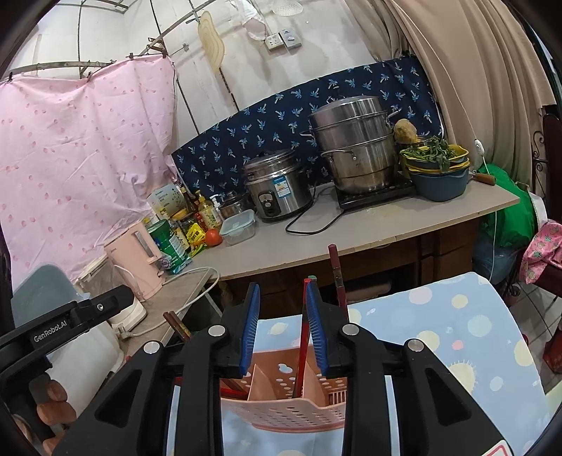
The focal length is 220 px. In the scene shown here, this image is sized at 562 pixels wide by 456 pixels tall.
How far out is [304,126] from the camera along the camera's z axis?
0.944 meters

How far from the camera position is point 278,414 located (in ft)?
0.589

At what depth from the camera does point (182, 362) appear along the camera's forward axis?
0.064 meters

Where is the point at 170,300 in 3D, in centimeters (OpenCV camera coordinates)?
(-33.8, 19.7, 57.9)

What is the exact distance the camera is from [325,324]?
0.084m

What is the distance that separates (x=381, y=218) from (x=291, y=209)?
368mm

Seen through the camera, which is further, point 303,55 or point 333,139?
point 303,55

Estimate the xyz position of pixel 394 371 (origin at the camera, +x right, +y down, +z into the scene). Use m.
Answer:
(0.042, 0.051, 0.062)

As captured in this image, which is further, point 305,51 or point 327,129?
point 305,51

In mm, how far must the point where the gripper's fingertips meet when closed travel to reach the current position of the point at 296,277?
650

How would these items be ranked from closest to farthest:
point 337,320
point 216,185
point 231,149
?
point 337,320, point 231,149, point 216,185

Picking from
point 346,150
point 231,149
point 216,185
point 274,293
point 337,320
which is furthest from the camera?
point 216,185

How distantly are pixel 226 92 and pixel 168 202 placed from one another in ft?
2.284

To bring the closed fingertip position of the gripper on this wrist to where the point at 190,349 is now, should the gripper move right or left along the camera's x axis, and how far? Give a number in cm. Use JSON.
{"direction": "left", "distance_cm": 3.4}

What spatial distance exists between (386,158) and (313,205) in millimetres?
373

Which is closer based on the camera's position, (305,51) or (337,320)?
(337,320)

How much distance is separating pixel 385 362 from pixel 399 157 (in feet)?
2.601

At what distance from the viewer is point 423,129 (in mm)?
744

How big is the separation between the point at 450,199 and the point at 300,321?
589mm

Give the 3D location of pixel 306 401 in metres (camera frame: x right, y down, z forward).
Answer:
(0.022, 0.151, 0.155)

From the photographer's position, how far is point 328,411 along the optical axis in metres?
0.174

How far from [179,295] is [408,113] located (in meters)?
1.169

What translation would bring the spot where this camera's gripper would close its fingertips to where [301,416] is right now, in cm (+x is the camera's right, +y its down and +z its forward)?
(2.0, 16.5, 5.1)

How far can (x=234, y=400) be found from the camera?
0.556ft

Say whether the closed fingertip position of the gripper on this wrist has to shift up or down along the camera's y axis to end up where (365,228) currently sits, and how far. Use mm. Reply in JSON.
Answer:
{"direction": "up", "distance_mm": 59}

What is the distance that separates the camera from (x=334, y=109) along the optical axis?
0.591m

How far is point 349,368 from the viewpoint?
0.064 meters
